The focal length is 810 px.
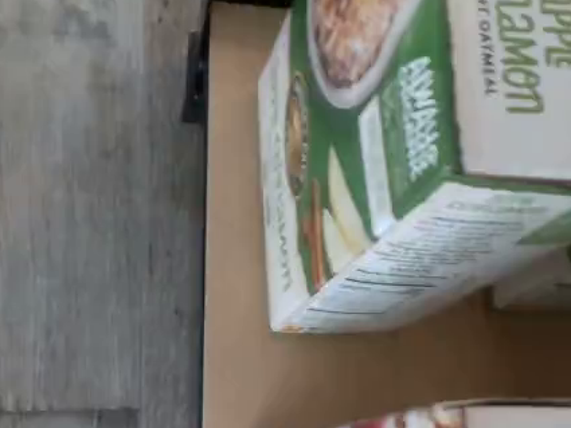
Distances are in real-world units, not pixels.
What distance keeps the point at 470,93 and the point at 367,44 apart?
51 millimetres

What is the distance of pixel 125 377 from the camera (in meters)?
0.432

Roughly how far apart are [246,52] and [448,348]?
179 millimetres

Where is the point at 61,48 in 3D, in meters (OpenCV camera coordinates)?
(-0.135, -0.099, 0.491)

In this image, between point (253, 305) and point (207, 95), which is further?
point (207, 95)

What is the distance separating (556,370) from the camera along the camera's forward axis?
1.302 feet

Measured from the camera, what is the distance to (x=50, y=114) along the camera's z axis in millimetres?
476

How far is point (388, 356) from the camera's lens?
381mm

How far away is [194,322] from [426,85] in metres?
0.279

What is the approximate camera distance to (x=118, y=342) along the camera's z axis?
0.437 m

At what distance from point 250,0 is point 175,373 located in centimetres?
20.1

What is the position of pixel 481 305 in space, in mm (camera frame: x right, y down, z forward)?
(96, 45, 400)

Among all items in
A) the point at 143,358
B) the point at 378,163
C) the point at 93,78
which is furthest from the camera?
the point at 93,78

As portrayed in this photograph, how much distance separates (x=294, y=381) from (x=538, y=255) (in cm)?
14.9

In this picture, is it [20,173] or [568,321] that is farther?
[20,173]

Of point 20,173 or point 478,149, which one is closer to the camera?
point 478,149

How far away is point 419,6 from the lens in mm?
205

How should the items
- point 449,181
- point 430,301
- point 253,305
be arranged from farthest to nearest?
point 253,305 > point 430,301 > point 449,181

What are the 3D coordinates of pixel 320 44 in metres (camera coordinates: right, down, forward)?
(0.012, -0.058, 0.284)

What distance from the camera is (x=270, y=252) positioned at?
36.1 centimetres

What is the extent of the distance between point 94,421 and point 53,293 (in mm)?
74

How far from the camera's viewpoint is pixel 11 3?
0.496m

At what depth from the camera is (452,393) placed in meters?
0.381
